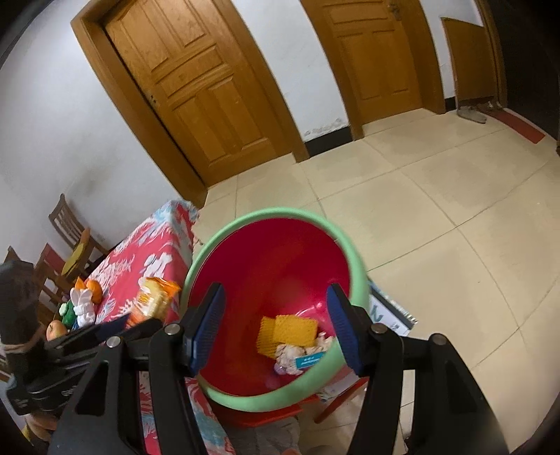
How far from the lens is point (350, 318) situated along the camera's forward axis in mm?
85

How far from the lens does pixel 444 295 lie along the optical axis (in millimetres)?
530

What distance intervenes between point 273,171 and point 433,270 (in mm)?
1219

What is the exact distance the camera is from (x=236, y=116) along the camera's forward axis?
1.40 m

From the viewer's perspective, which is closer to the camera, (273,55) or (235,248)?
(235,248)

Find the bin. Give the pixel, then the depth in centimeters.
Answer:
(266, 213), 29.3 centimeters

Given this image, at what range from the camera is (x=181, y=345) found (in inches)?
2.79

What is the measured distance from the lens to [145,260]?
1.051 ft

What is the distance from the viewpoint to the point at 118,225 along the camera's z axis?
1.60 meters

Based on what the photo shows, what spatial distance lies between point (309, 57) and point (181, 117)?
3.353 ft

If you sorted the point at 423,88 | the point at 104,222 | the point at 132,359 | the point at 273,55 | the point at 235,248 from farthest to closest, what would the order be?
the point at 104,222 → the point at 423,88 → the point at 273,55 → the point at 235,248 → the point at 132,359

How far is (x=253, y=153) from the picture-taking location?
1.61 metres

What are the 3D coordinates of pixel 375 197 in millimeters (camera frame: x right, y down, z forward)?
(473, -165, 961)

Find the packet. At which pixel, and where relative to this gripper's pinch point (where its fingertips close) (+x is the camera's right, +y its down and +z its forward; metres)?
[154, 301], offset (-0.109, 0.025, 0.029)

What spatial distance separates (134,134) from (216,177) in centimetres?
79.3

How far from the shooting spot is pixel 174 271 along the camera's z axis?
27.4 centimetres

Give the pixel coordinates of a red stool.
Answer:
(266, 416)

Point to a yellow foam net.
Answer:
[287, 330]

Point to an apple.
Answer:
(56,329)

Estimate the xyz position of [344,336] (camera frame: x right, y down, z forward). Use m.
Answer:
(0.030, 0.047, 0.084)

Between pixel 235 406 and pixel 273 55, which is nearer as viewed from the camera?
pixel 235 406

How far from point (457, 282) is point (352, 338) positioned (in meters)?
0.75
